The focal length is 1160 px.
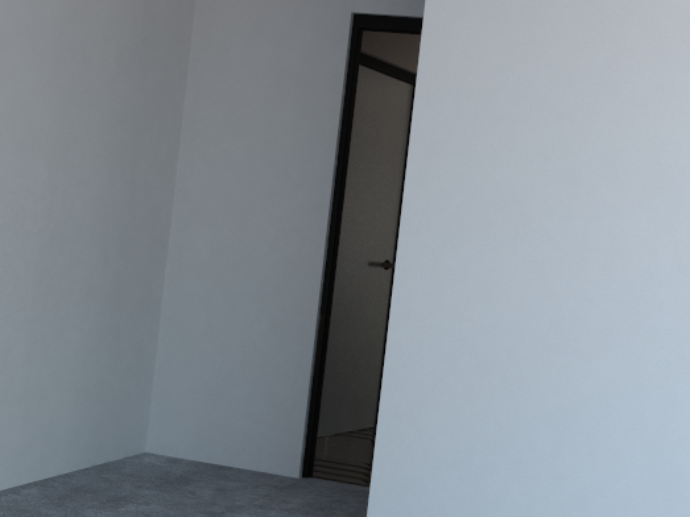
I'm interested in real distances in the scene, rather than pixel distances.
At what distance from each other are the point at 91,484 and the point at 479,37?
248 centimetres

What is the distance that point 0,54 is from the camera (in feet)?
14.0

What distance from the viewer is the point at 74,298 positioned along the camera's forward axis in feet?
15.9

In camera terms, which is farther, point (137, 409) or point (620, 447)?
point (137, 409)

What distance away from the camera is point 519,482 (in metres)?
3.32

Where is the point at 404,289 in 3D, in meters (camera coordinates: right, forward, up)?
(0.18, 3.53, -0.09)

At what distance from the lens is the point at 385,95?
6584 millimetres

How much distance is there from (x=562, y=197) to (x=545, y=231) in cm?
11

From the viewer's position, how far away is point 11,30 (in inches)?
170

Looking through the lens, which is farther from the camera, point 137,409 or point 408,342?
point 137,409

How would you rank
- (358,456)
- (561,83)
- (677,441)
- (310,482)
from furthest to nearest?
(358,456), (310,482), (561,83), (677,441)

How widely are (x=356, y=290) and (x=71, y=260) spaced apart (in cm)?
208

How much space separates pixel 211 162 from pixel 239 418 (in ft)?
3.85

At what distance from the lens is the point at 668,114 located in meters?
3.14

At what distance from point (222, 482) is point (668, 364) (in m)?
2.46

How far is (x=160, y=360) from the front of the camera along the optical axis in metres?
5.50

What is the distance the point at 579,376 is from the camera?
10.6 ft

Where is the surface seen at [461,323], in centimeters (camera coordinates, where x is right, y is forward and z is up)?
(34, 343, -19)

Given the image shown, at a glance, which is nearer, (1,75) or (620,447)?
(620,447)

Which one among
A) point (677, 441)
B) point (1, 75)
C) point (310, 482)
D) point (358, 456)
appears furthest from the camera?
point (358, 456)

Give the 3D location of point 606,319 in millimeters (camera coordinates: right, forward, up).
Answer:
(734, 3208, -173)

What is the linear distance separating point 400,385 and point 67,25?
2.07 metres

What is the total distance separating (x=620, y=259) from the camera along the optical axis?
319 cm
